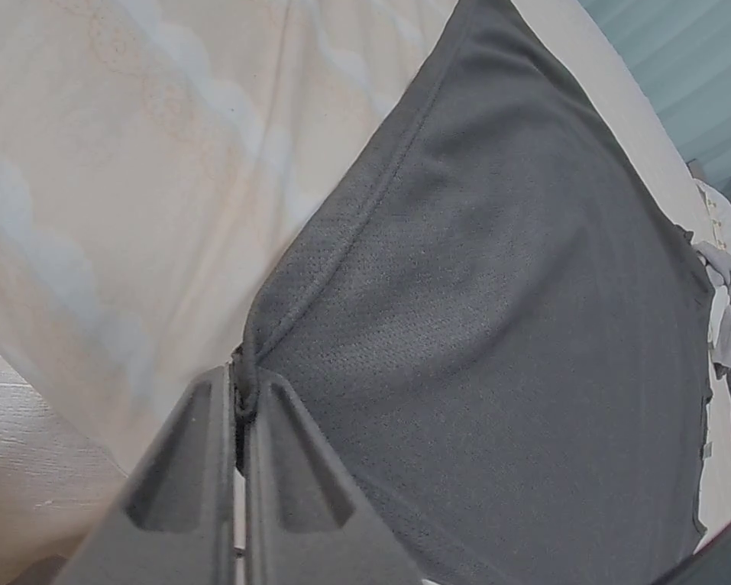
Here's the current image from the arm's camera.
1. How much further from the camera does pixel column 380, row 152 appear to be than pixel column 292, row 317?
4.0 centimetres.
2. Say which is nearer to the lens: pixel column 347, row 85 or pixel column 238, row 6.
Pixel column 238, row 6 is closer.
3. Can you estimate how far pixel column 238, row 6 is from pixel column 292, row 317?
The distance is about 12.5 centimetres.
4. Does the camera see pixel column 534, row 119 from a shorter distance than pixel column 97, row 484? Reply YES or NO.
YES.
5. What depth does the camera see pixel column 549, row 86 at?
The depth is 29.7 centimetres.
